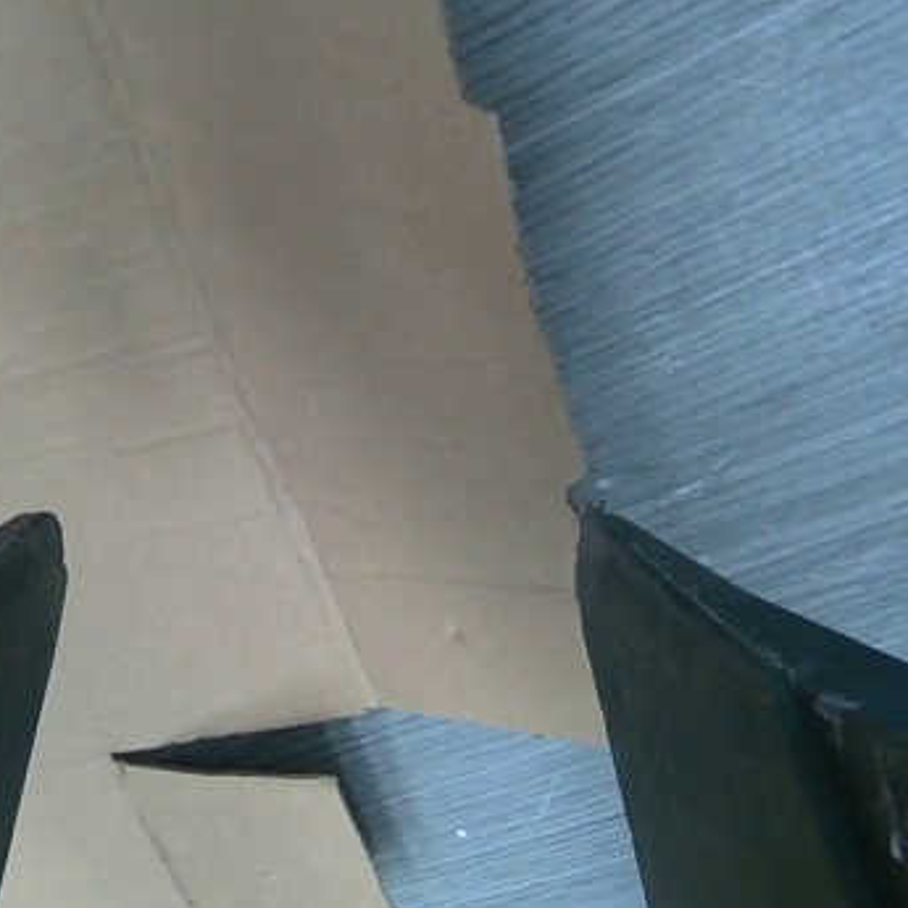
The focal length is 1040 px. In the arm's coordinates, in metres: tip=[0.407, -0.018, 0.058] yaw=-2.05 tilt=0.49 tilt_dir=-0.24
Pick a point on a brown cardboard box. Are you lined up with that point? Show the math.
Brown cardboard box: at (85, 67)
Where the gripper would land: (344, 410)
Gap right in the picture: about -0.043 m
Gap up in the picture: about 0.060 m
Picture right, in the arm's axes = (cos(yaw), sin(yaw)) = (cos(-2.05), sin(-2.05)) = (-0.461, -0.887)
Picture up, in the arm's axes = (-sin(yaw), cos(yaw)) = (0.887, -0.461)
Move = gap right * picture right + gap up * picture up = -0.043 * (-0.461, -0.887) + 0.060 * (0.887, -0.461) = (0.073, 0.010) m
Goal = tip + move = (0.407, -0.018) + (0.073, 0.010) = (0.480, -0.008) m
Length of the move = sqrt(0.073^2 + 0.010^2) = 0.074 m
Lined up (within 0.02 m)? 0.074 >= 0.02, so no
